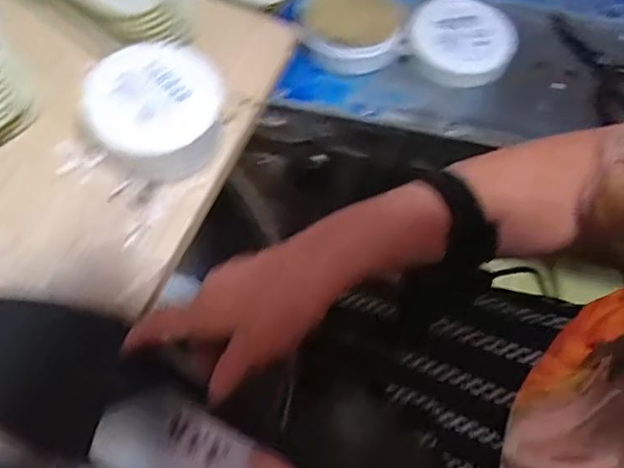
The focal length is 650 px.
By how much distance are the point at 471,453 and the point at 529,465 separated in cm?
22.1

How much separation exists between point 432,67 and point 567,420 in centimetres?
40.4

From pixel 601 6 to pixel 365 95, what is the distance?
283mm

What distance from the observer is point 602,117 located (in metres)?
0.622

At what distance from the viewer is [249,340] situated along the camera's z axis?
399 millimetres

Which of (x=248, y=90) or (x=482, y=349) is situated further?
(x=248, y=90)

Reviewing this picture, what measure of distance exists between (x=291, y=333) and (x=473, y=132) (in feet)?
1.027

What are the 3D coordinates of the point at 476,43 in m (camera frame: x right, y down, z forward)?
(0.163, -0.189, 0.640)

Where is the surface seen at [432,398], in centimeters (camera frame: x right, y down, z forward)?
(10.4, 14.2, 56.0)

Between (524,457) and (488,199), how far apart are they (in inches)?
6.06

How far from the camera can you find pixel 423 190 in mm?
400

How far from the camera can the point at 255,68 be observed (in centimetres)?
68.0

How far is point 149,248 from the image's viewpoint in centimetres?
49.0

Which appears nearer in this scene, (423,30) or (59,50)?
(59,50)

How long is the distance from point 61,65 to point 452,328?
416 mm

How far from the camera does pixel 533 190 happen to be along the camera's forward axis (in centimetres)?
40.0

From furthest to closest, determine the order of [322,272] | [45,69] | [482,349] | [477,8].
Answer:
[477,8], [45,69], [482,349], [322,272]

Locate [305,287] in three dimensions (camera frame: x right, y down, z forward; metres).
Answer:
(-0.004, 0.031, 0.385)

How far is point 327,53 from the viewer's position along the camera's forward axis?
62.9 centimetres

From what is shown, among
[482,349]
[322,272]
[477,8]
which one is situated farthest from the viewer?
[477,8]

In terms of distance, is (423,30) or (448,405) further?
(423,30)

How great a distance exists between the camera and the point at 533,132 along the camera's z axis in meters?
0.624

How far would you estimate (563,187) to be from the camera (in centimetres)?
39.8
